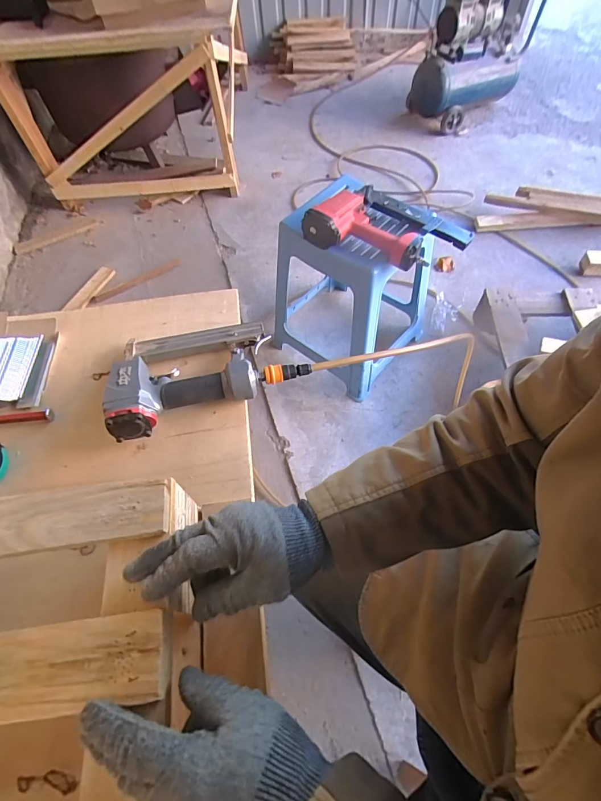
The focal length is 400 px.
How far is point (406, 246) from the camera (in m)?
0.877
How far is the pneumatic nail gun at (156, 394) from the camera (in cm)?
56.5
